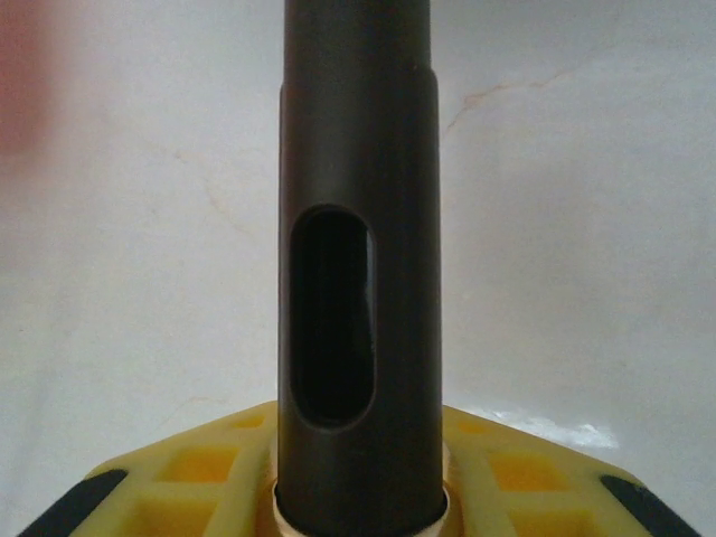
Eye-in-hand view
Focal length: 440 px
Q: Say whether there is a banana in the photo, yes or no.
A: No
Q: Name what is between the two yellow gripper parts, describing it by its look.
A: a dark cylindrical rod
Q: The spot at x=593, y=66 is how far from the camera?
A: Approximately 126 millimetres
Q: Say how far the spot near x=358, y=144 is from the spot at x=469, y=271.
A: Approximately 101 millimetres
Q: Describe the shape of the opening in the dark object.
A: elongated oval slot
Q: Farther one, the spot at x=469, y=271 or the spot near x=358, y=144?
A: The spot at x=469, y=271
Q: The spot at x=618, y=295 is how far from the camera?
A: Approximately 131 millimetres
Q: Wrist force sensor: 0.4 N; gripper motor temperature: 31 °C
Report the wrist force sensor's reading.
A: The wrist force sensor reads 0.4 N.
